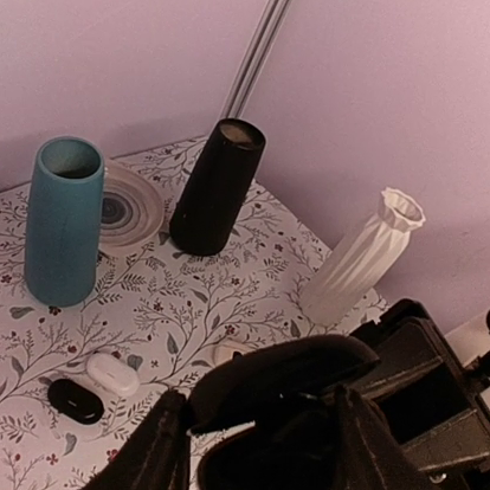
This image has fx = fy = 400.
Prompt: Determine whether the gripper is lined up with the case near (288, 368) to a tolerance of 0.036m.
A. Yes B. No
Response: A

